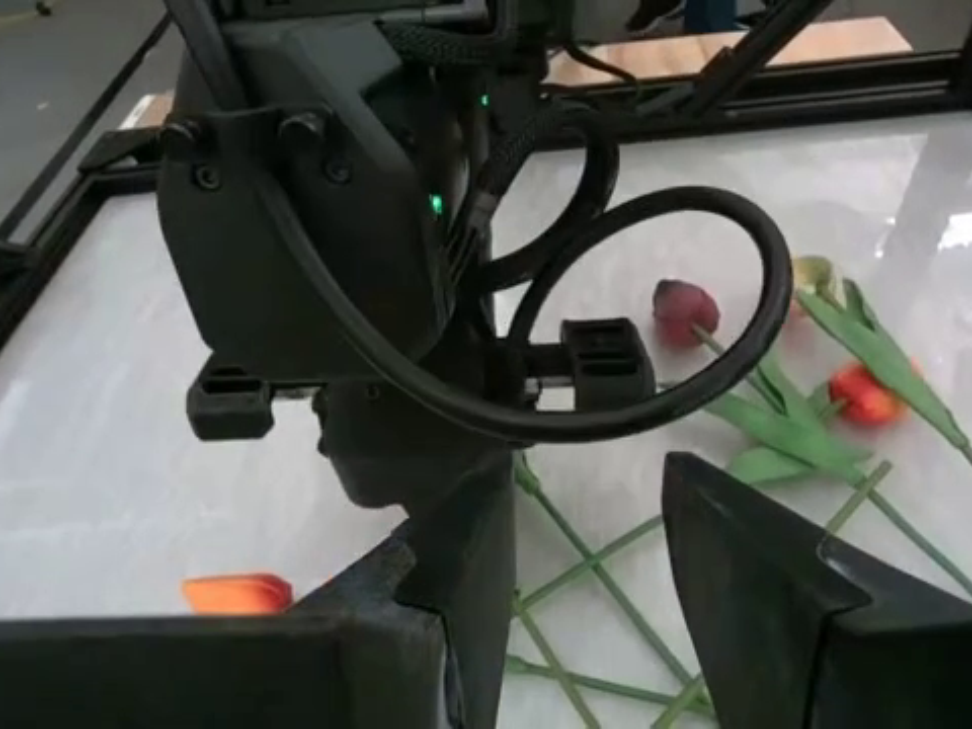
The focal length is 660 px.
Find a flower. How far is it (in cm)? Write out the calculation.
Location: (687, 310)
Endpoints: (686, 282), (686, 349)
Apparent span = 349 - 282 = 67 px
Real span ~ 3.7 cm
Distance = focal length * real span / apparent span = 660 * 3.7 / 67 = 36.4 cm
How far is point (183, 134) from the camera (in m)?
0.125
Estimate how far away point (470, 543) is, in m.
0.073
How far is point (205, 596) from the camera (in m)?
0.279
